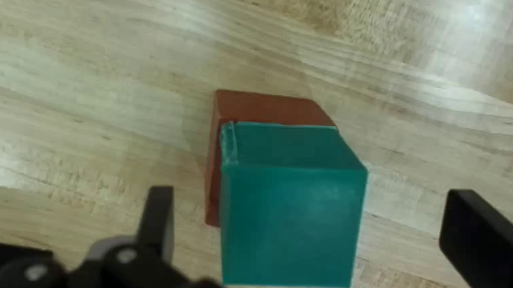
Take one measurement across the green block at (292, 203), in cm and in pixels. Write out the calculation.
Real span ≈ 5.9 cm
Edges: (289, 286), (295, 125)
Span in the image = sqrt((295 - 289)^2 + (286 - 125)^2) = 161 px
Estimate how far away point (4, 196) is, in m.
0.26
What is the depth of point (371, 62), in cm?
23.8
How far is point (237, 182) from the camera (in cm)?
15.2
